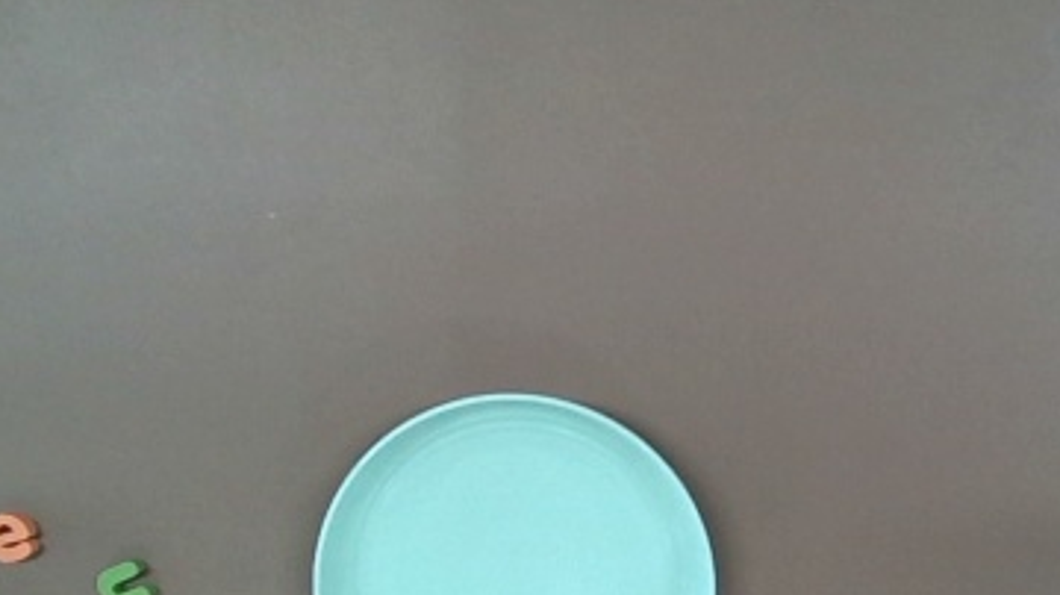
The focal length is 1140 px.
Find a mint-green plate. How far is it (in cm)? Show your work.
Location: (510, 578)
Edge pixels: (313, 587), (714, 587)
Span in pixels = 714 - 313 = 401 px
Actual span ≈ 19.8 cm
Distance from the camera = focal length * actual span / span in pixels = 1140 * 19.8 / 401 = 56.3 cm
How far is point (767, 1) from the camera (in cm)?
54.5
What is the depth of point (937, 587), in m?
0.585
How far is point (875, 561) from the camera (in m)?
0.584
